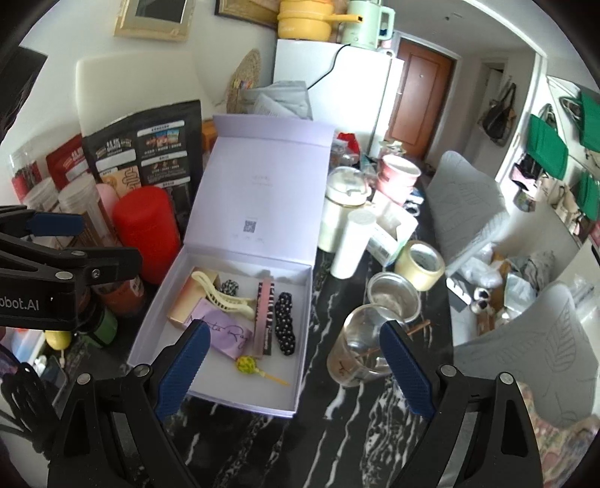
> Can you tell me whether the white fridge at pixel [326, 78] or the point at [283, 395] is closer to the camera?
the point at [283, 395]
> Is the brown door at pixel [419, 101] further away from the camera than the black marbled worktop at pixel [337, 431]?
yes
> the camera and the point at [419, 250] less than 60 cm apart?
yes
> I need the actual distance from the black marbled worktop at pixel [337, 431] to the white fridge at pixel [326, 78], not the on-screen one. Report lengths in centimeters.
103.7 cm
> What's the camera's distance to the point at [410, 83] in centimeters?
244.9 cm
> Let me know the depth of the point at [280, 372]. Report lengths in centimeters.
29.5 cm
